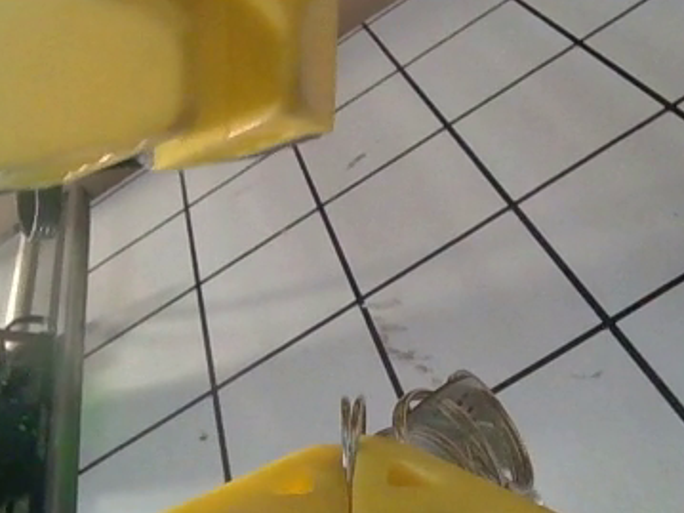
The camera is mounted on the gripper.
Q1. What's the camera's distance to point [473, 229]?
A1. 42.2 centimeters or so.

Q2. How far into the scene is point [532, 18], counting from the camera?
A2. Looks like 52.7 centimeters.

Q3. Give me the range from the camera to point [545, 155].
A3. Roughly 42.9 centimeters.

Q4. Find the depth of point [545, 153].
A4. About 43.0 centimeters from the camera.

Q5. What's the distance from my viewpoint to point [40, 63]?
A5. The depth is 9.6 centimeters.

